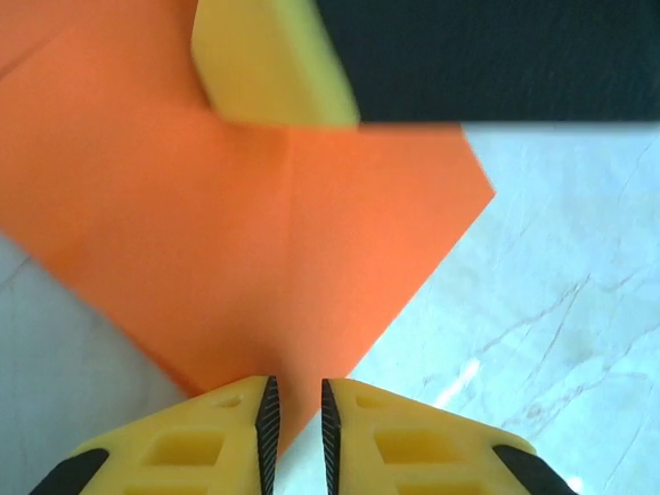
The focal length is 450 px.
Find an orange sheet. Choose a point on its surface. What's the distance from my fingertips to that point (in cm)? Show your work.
Where the fingertips would meet: at (298, 401), depth: about 9.3 cm
Orange sheet: at (244, 250), depth: about 9.2 cm
Forward = object depth - fingertip depth = 9.2 - 9.3 = -0.1 cm
Right of the fingertips: about -1.1 cm
Down from the fingertips: about -3.1 cm
Total distance = sqrt(forward^2 + right^2 + down^2) = sqrt((-0.1)^2 + (-1.1)^2 + (-3.1)^2) = 3.3 cm
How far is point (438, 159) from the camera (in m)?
0.117
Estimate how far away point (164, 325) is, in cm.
8.4
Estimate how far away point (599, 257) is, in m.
0.154
